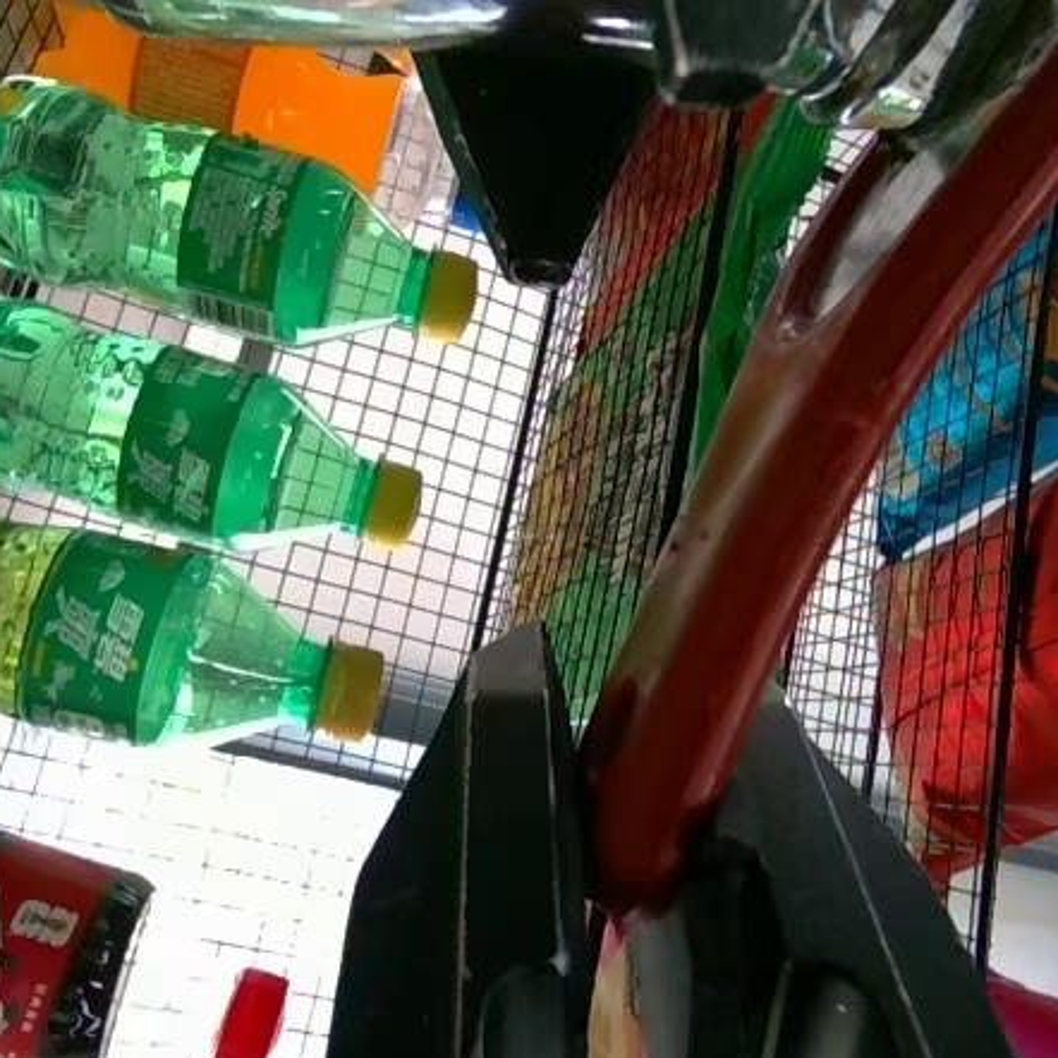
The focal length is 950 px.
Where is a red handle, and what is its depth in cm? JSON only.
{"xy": [824, 388], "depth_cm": 5.7}
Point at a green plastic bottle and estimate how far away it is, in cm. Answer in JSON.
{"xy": [238, 233], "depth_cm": 28.6}
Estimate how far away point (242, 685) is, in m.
0.28
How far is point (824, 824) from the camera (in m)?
0.07
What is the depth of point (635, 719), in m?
0.07
